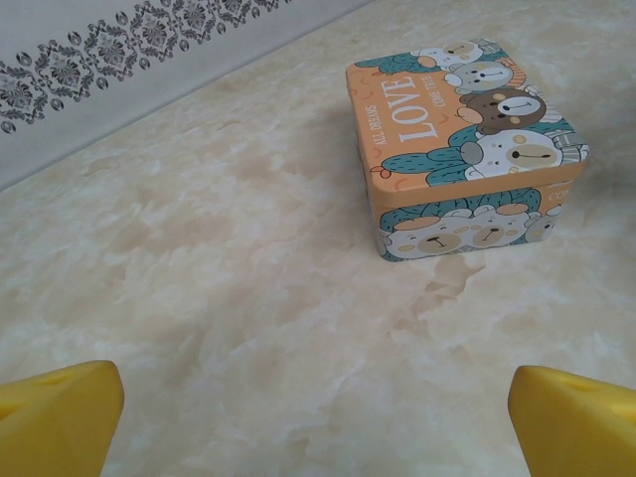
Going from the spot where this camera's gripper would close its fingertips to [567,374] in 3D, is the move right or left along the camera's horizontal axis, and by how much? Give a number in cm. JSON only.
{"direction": "right", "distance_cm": 5.6}

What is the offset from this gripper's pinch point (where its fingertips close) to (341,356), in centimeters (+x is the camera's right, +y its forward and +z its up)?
(1.8, 15.5, -3.8)

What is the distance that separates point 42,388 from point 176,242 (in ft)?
0.897

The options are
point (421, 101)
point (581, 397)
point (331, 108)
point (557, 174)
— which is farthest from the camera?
point (331, 108)

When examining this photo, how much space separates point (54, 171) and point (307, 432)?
1.399 ft

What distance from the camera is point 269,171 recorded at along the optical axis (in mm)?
383

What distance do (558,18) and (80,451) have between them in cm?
62.9

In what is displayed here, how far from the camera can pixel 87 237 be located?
36.9 centimetres

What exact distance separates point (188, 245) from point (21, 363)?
0.487ft

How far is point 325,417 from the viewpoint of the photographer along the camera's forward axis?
0.740 feet

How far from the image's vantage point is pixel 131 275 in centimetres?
32.5

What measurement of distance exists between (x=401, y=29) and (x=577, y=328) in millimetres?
466

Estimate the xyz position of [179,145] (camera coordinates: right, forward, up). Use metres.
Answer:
(-0.151, 0.444, 0.110)

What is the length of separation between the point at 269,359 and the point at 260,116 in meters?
0.299

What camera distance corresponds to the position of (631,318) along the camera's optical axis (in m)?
0.231

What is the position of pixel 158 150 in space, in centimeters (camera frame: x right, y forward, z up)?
(-17.5, 44.6, 10.4)

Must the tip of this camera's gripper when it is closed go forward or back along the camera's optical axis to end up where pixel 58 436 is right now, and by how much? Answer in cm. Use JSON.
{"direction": "back", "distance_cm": 2.0}

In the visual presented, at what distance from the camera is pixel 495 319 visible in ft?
0.807

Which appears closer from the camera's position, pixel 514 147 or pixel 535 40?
pixel 514 147

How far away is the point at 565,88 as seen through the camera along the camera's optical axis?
15.31 inches

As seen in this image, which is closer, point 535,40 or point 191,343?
point 191,343

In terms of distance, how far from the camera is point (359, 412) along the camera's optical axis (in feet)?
0.735

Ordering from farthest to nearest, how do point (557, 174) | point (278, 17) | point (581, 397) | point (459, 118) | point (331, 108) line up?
point (278, 17) > point (331, 108) > point (459, 118) > point (557, 174) > point (581, 397)

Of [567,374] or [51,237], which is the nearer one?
[567,374]

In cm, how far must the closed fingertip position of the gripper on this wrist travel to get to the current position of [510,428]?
16.6

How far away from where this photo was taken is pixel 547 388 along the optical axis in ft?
0.266

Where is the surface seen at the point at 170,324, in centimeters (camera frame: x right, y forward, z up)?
(-10.4, 28.7, -6.1)
